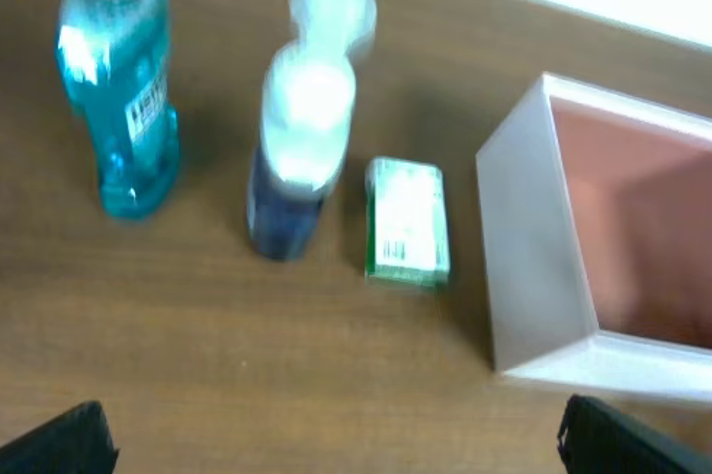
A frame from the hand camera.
* **breadth of the bottle at pixel <307, 105> (mm):** 42
* **distance camera to the bottle at pixel <307, 105> (mm):** 212
